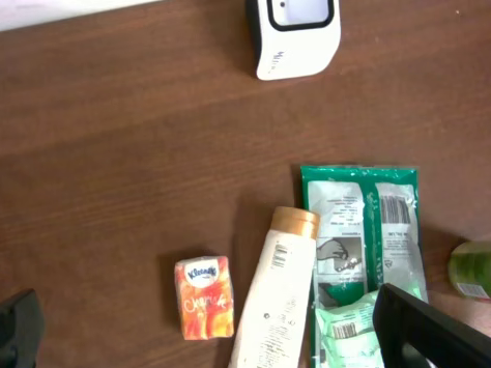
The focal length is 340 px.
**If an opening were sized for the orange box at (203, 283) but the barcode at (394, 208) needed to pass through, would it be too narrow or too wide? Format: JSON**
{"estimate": "too wide"}

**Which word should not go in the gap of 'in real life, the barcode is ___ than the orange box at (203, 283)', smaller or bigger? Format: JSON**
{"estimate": "bigger"}

